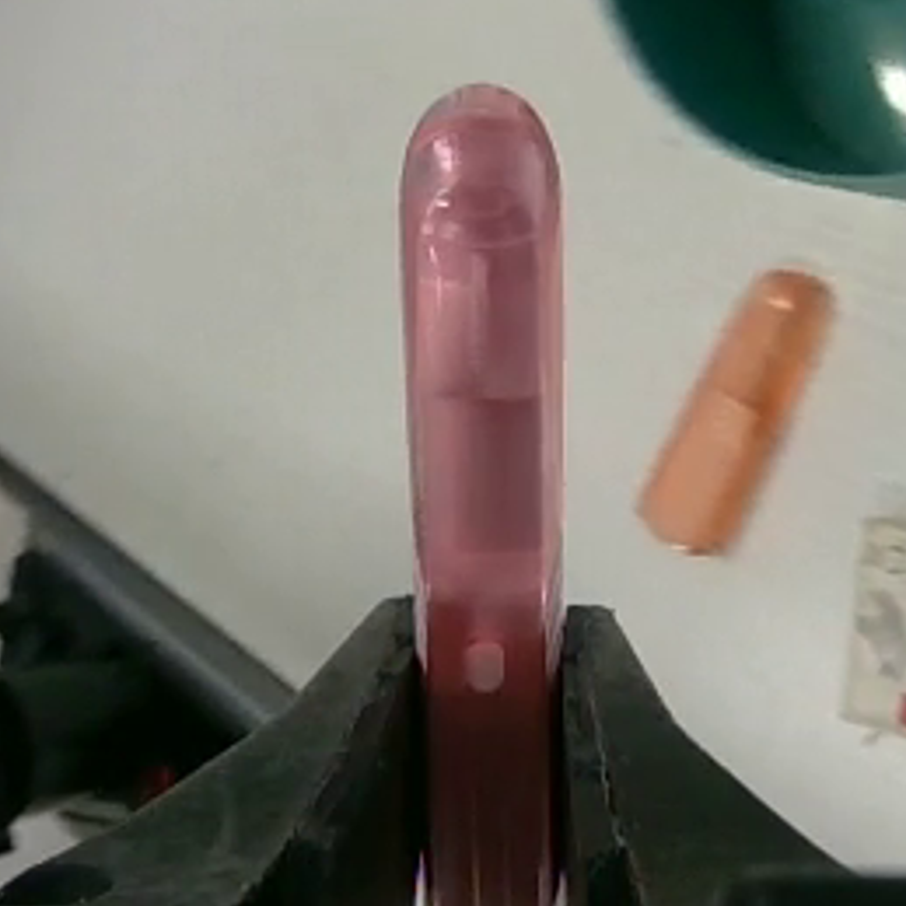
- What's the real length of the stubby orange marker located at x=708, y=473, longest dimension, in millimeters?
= 85
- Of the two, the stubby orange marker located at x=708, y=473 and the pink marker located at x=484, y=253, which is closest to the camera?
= pink marker
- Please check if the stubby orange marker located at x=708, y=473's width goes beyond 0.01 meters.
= yep
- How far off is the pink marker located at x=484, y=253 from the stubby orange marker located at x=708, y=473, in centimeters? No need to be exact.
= 29
